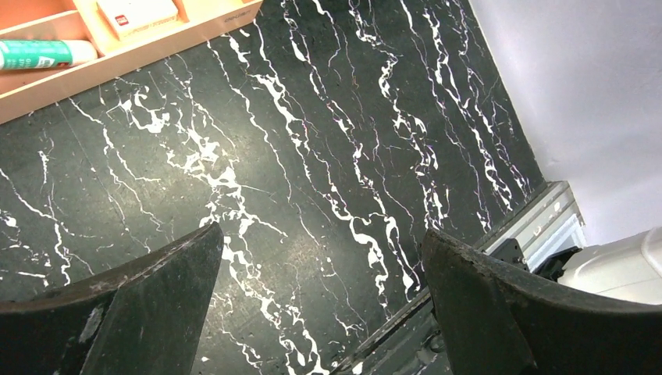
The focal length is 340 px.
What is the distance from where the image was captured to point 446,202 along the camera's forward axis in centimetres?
48.2

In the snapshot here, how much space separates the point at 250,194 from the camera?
0.354 m

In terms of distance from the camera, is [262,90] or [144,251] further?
[262,90]

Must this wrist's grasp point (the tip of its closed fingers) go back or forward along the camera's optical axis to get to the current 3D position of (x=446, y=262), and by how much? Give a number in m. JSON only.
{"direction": "back", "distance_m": 0.034}

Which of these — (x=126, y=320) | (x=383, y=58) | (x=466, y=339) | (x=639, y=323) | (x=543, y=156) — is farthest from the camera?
(x=543, y=156)

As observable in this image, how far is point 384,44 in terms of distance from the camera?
0.462 m

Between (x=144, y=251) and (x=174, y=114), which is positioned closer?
(x=144, y=251)

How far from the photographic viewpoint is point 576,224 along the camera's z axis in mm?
623

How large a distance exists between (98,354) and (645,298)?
1.441ft

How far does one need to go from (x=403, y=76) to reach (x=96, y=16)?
359 millimetres

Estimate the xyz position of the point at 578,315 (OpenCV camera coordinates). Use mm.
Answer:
(42, 21, 56)

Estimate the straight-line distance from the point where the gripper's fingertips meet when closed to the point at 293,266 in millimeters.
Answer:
229

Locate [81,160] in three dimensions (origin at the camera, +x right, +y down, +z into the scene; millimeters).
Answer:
(-212, -26, 290)

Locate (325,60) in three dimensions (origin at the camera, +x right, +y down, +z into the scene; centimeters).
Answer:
(0.0, -16.0, 41.5)

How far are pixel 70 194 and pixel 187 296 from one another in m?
0.243

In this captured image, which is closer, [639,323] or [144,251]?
[639,323]

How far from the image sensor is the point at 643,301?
32.1cm

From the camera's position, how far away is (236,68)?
0.363 meters

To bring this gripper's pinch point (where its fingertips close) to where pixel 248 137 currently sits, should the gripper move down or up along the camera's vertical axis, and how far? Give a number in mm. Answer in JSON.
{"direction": "up", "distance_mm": 76}

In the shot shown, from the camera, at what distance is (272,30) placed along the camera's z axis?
38.7cm

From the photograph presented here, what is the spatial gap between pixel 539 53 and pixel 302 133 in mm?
433

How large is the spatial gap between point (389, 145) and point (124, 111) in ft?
0.992

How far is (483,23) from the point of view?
0.564 meters

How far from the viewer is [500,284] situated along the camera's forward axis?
0.082 m

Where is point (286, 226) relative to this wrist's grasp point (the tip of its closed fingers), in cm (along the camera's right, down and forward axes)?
(-4.0, 2.1, 22.0)

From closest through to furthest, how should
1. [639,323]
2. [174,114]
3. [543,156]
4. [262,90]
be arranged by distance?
[639,323] → [174,114] → [262,90] → [543,156]

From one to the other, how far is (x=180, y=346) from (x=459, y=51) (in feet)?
1.852
